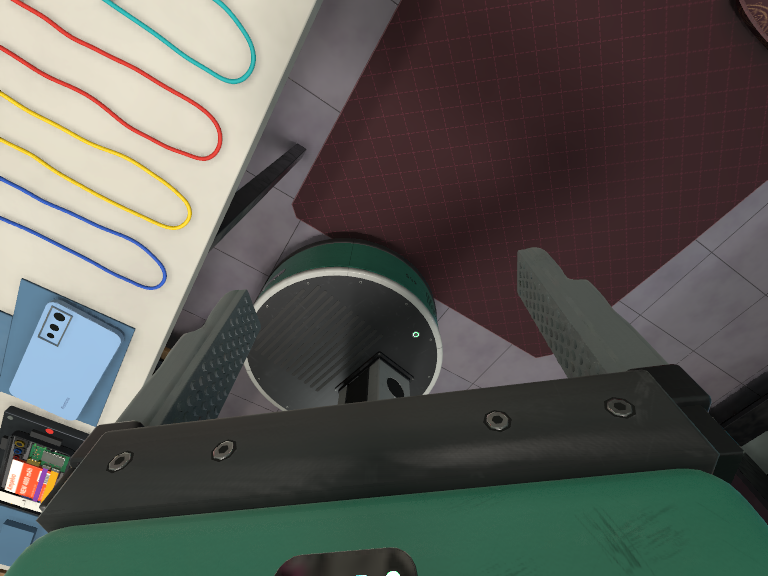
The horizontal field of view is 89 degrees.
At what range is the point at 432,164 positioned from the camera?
1.115 meters

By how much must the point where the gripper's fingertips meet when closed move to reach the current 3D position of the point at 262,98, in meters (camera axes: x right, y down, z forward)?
(-0.097, -0.154, 0.152)

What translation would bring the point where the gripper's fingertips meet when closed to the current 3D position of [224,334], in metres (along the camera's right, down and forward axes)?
(-0.056, 0.015, -0.026)

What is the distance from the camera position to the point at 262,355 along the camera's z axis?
3.659 feet

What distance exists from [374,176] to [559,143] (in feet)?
1.707

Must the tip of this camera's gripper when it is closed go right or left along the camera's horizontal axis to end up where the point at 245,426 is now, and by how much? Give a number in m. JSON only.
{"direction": "left", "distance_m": 0.027}

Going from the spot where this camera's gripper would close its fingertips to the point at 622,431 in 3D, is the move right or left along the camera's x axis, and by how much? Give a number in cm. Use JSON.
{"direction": "right", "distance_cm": 3.9}

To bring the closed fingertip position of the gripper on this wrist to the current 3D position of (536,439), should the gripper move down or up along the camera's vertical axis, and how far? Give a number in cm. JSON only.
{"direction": "down", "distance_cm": 2.4}

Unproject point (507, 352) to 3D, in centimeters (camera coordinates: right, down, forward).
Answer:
(45.3, 23.7, 144.0)

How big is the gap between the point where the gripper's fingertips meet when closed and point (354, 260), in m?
0.878

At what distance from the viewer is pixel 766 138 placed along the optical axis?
1.073 m

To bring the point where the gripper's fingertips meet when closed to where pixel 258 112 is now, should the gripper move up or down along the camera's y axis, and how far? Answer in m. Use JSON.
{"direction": "up", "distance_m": 0.145}

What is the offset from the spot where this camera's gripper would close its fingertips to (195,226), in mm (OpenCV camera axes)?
(-177, -59, 206)

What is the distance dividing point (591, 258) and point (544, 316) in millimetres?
1279

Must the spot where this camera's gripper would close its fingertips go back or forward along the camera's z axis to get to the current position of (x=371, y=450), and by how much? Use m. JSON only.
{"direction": "back", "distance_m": 0.097}

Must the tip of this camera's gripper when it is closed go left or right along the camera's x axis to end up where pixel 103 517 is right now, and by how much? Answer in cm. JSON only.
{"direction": "left", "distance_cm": 4.6}

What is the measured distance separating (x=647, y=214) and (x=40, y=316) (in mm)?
1408

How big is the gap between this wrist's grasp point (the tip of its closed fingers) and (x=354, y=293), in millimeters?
851

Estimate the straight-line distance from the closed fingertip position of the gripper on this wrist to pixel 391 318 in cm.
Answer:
88.8

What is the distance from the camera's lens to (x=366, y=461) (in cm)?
6.6
